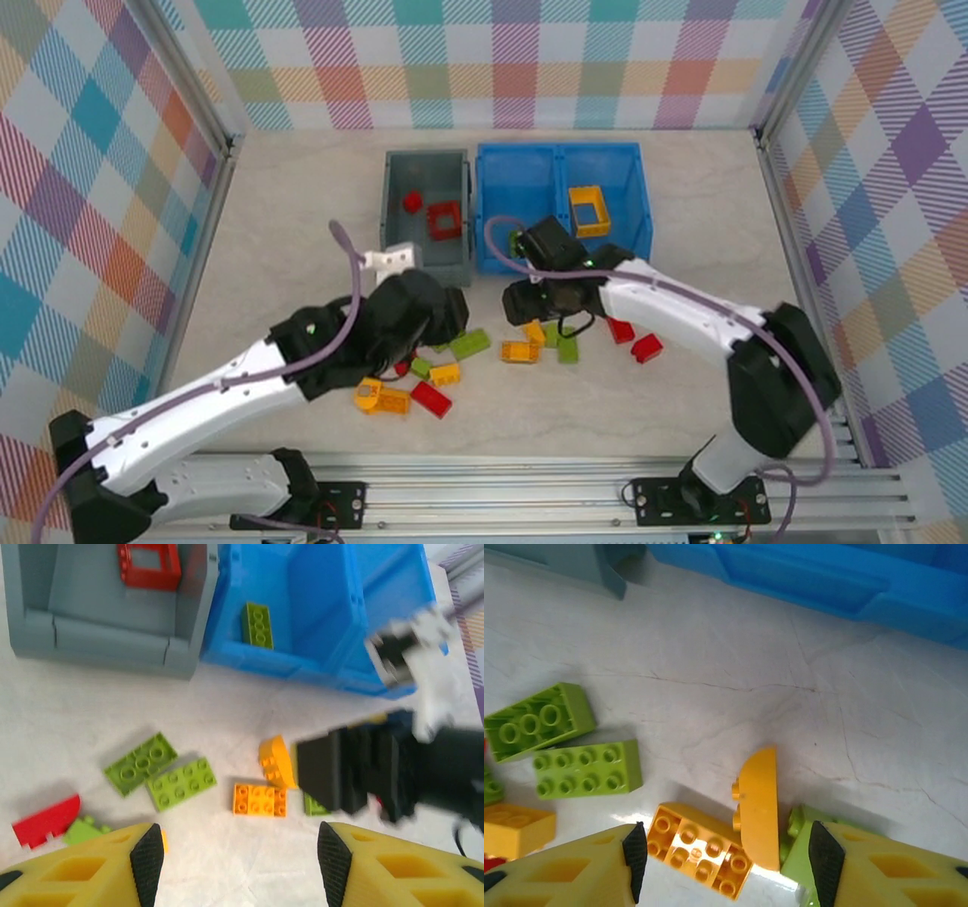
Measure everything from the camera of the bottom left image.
**Is the pointing axis of your fingers within 0.77 inches of the green brick near <258, 626>?
(A) No (B) Yes**
A

**Is the pointing axis of your fingers within 2 inches of the grey bin near <106, 641>?
(A) Yes (B) No**
B

**Forward gap along the gripper's pointing direction between gripper tips and the grey bin near <106, 641>?
(A) 7.7 inches (B) 3.6 inches**
A

**From the fingertips, how far forward (along the gripper axis) is the green brick near <258, 626>?
(A) 8.4 inches (B) 12.8 inches (C) 5.5 inches**
B

